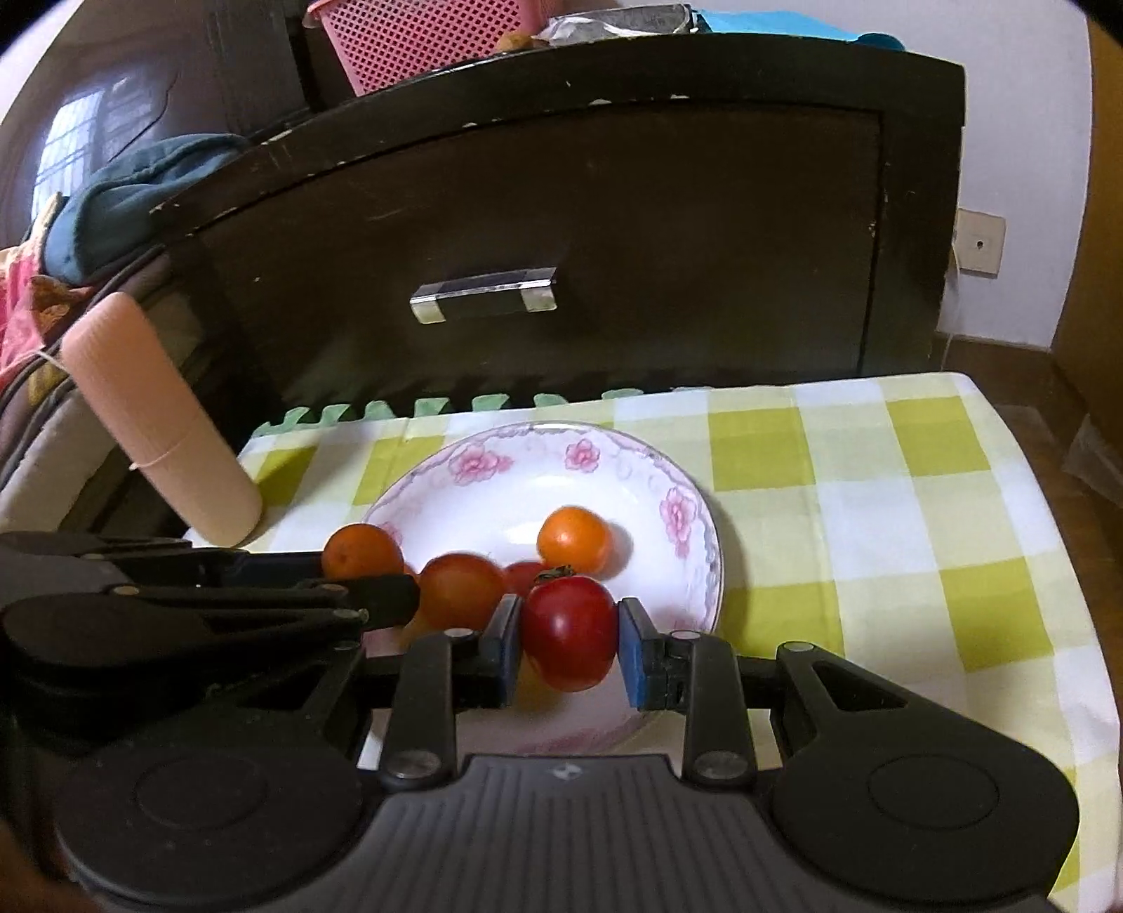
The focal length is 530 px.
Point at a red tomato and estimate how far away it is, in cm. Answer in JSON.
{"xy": [571, 631], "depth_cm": 12.5}
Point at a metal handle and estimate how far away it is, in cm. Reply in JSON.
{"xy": [484, 293], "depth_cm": 27.8}
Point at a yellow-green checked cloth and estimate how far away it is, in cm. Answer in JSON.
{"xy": [876, 506], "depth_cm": 23.1}
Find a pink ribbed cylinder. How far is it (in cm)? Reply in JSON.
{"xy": [163, 428], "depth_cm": 23.5}
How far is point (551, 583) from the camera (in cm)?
13.4
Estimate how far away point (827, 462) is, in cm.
25.5
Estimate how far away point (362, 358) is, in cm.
35.2
